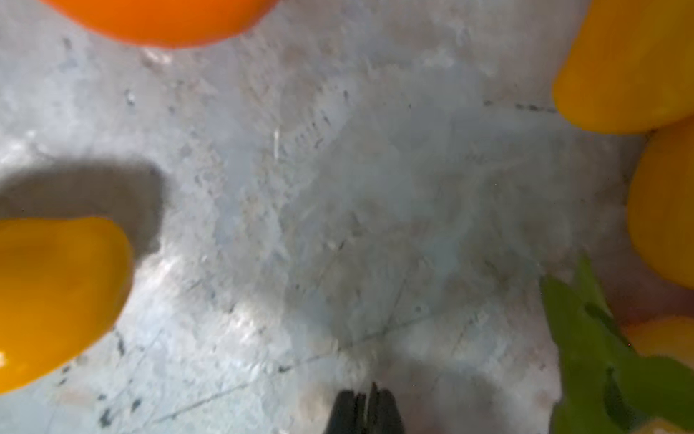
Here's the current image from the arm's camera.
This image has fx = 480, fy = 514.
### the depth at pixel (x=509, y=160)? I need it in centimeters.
The range from the camera to pixel (x=509, y=160) is 9.5 cm.

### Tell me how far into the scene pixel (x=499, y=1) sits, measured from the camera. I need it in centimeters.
The depth of pixel (x=499, y=1) is 8.1 cm.

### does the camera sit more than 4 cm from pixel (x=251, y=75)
Yes.

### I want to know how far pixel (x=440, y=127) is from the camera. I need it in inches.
Pixel (x=440, y=127) is at a depth of 3.5 in.

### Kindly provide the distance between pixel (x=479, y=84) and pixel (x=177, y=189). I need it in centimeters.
The 3D distance between pixel (x=479, y=84) and pixel (x=177, y=189) comes to 5.8 cm.

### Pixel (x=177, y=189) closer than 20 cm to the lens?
Yes.

